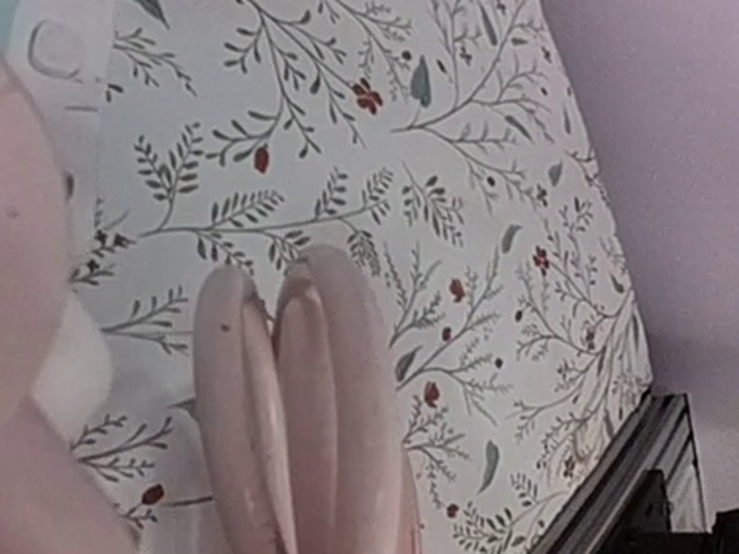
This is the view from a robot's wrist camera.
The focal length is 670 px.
1. Please tell me whether pixel [732, 106] or pixel [710, 408] is farther from the camera.
Pixel [710, 408]
2. What's the depth of pixel [569, 437] in this frame? Report lengths in centimetres. Round it. Say it as you would aloud.
Forty centimetres
3. Estimate the distance from the camera to pixel [228, 102]. Report lengths in centimetres. Round it. Say it as you would aloud.
Twenty-five centimetres
4. Give me the depth of pixel [679, 126]. Report lengths in centimetres. Round it. Say it as you would aloud.
Fifty-two centimetres
5. What's the distance to pixel [161, 327] from the camera position? Report lengths in centimetres. Round it. Say it as you would aloud.
Twenty-one centimetres
